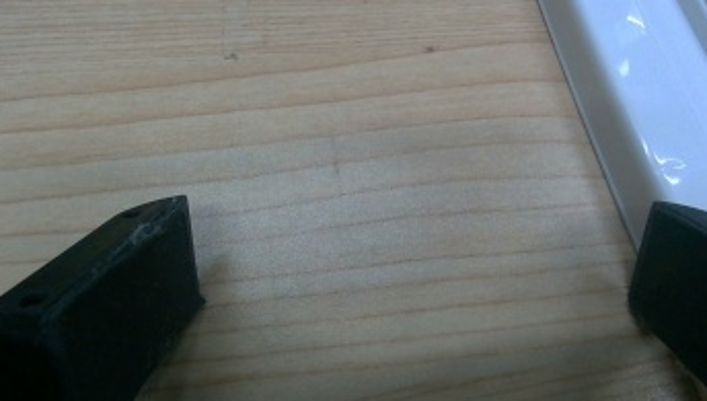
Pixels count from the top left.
### How far is the spot at pixel (5, 79) from where the picture was taken (cm)? Roughly is fine. Number only.
12

### What is the depth value of the spot at pixel (185, 219) (cm)? Roughly is fine. Number only.
8

### Distance between the spot at pixel (395, 3) and the spot at pixel (664, 95) please
Use cm. Roughly is fine. Number only.
8

### Which is closer to where the photo was taken from, the spot at pixel (395, 3) or the spot at pixel (664, 95)?
spot at pixel (664, 95)

### In the actual world, the spot at pixel (185, 219) is how far from the spot at pixel (5, 79) (cm)? Roughly is fine. Number only.
8

